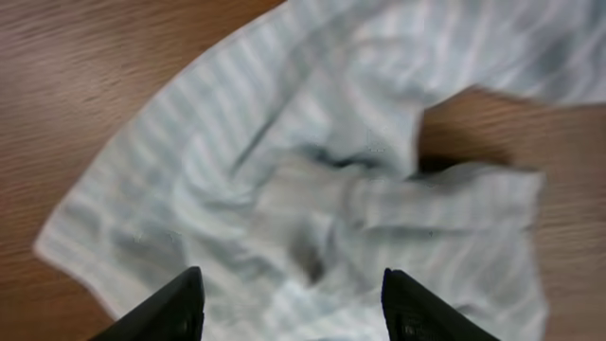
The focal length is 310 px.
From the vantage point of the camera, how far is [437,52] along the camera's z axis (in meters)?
0.118

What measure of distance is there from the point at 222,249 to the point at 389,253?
3.18 inches

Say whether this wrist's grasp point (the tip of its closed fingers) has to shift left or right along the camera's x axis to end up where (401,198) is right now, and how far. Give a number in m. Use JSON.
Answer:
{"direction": "right", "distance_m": 0.044}

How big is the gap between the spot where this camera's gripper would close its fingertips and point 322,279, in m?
0.057

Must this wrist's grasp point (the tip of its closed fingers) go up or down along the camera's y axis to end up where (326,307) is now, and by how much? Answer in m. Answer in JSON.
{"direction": "down", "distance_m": 0.034}

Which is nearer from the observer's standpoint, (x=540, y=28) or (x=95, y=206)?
(x=540, y=28)

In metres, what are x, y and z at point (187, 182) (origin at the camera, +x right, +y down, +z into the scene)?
(-0.052, 0.006, 0.143)

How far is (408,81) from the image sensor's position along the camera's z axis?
12.3 centimetres

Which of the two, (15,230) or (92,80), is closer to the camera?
(92,80)

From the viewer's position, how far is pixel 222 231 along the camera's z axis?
15.1 centimetres

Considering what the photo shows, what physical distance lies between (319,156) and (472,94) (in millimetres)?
68

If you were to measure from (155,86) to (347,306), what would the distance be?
13.6 centimetres

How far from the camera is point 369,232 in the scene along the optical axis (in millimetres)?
138

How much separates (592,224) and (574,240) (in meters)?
0.010

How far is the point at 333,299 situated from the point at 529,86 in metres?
0.128

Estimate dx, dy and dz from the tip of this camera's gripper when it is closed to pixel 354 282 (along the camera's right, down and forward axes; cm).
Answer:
(2.6, 1.9, 5.2)

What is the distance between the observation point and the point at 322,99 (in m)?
0.128

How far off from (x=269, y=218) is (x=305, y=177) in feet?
0.087

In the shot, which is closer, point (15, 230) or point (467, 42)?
point (467, 42)

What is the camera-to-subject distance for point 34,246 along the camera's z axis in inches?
6.23

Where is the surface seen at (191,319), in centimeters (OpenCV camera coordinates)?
(-2.9, 4.1, 8.3)

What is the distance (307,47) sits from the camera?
12.3 centimetres

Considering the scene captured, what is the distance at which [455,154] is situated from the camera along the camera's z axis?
0.134m

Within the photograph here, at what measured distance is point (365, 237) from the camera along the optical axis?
0.458 ft

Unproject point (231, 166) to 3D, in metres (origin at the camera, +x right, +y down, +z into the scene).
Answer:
(-0.031, -0.001, 0.140)
